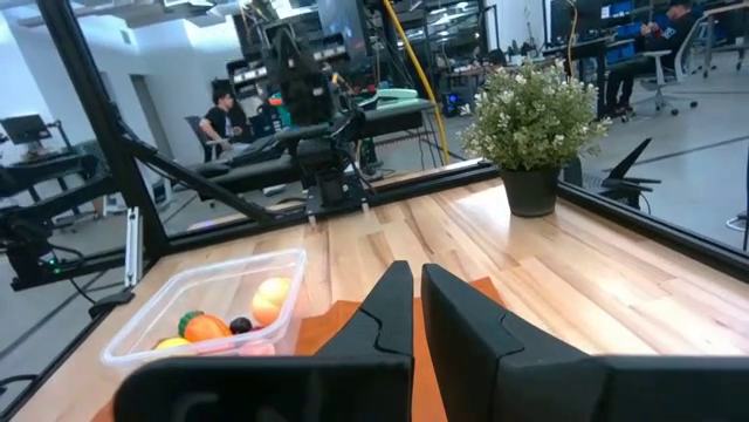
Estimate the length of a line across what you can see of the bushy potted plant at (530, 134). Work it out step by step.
Actual size ~ 15.0 cm
Edges: (478, 95), (567, 161)
Apparent size = sqrt((567 - 478)**2 + (161 - 95)**2) = 111 px
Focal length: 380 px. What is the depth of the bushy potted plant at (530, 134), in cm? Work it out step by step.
Distance from the camera = focal length * actual size / apparent size = 380 * 15.0 / 111 = 51.4 cm
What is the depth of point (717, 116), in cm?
386.5
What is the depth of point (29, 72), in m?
4.169
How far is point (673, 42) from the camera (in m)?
4.036
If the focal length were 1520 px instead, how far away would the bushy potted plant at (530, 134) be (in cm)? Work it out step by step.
Distance from the camera = focal length * actual size / apparent size = 1520 * 15.0 / 111 = 205.4 cm
